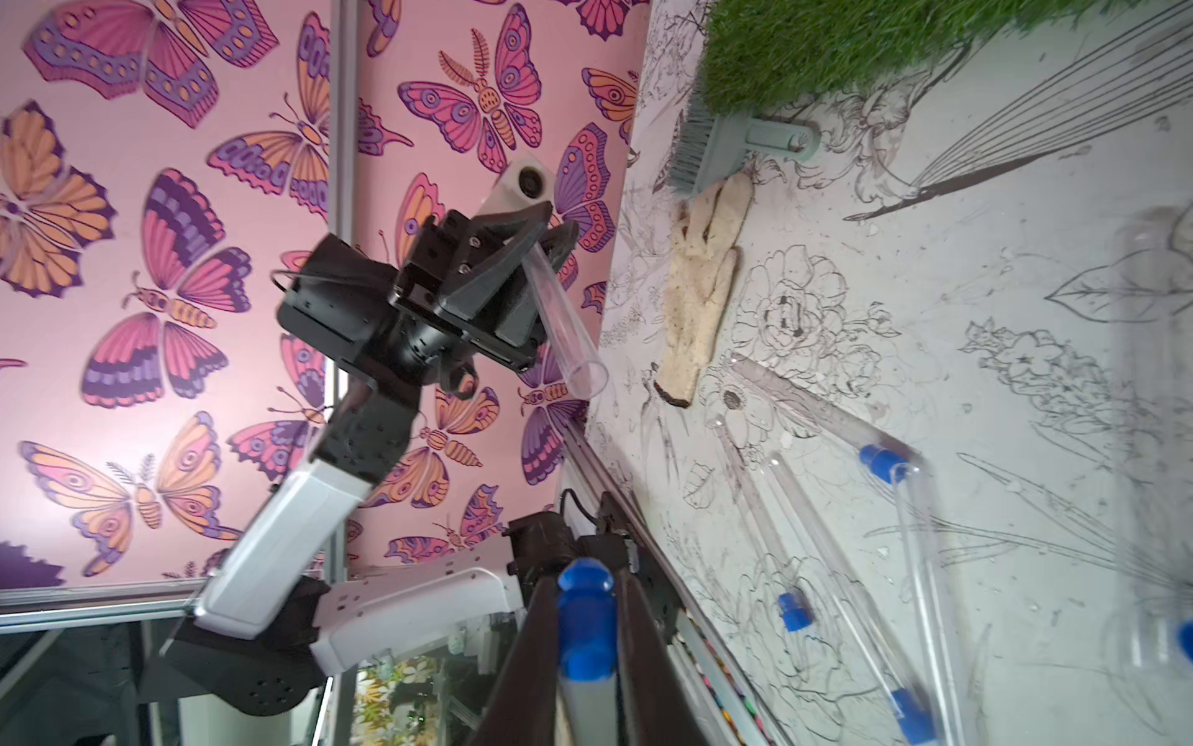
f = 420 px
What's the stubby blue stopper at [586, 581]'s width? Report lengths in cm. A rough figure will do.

1

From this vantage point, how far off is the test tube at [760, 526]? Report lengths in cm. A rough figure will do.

33

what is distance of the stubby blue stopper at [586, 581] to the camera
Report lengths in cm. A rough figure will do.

9

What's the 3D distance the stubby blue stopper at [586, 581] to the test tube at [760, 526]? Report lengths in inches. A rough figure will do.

11

